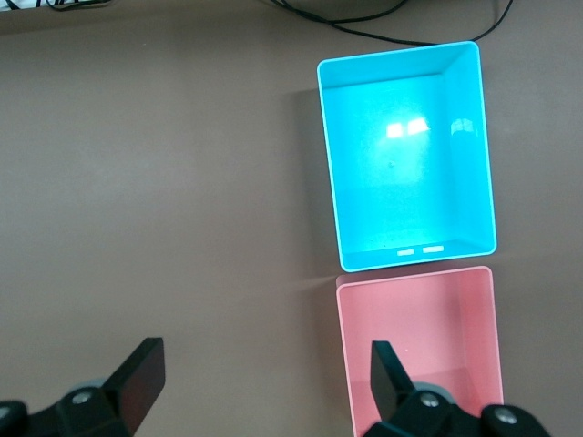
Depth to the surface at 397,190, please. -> 25.0in
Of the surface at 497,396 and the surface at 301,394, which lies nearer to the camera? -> The surface at 497,396
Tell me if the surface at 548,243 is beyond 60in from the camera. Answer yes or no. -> No
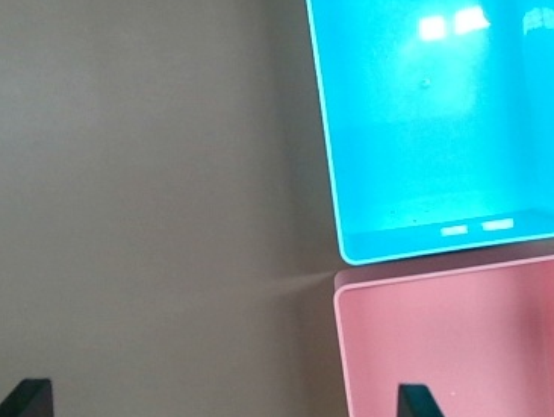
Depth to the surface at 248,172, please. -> 24.9in
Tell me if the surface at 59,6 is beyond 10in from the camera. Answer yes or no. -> Yes
